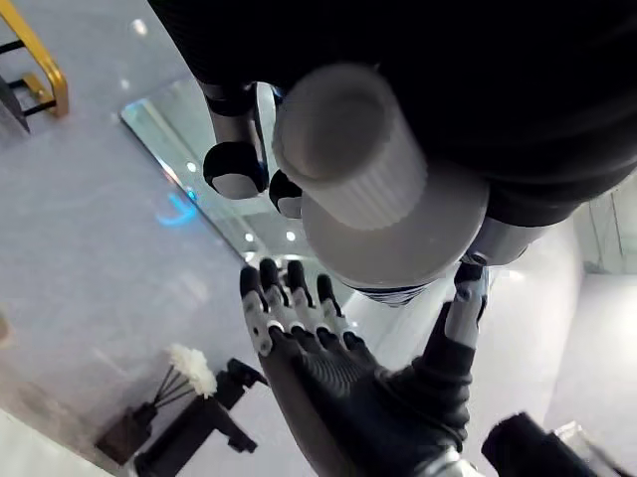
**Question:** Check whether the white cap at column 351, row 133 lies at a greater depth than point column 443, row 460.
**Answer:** Nope.

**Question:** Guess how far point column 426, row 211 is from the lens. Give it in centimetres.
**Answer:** 6.9cm.

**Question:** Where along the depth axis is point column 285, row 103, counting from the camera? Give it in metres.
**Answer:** 0.063m.

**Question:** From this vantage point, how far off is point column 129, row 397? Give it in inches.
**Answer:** 20.8in.

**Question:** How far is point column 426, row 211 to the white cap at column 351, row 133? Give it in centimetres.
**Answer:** 2.6cm.

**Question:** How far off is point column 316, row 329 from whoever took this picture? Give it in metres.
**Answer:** 0.224m.

